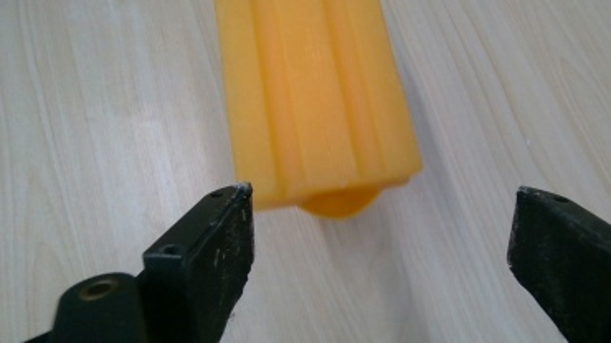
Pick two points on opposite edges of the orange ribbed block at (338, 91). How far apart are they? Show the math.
Physical size ≈ 7.5 cm
Edge pixels: (226, 104), (400, 85)
Size in pixels = √((400 - 226)² + (104 - 85)²) = 175 px
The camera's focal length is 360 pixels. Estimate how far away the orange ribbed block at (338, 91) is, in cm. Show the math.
Depth = focal length · physical size / size in pixels = 360 · 7.5 / 175 = 15.4 cm
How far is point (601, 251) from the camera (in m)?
0.066
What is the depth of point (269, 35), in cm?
15.5
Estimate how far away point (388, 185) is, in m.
0.150
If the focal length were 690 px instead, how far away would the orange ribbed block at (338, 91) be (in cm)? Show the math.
Depth = focal length · physical size / size in pixels = 690 · 7.5 / 175 = 29.6 cm
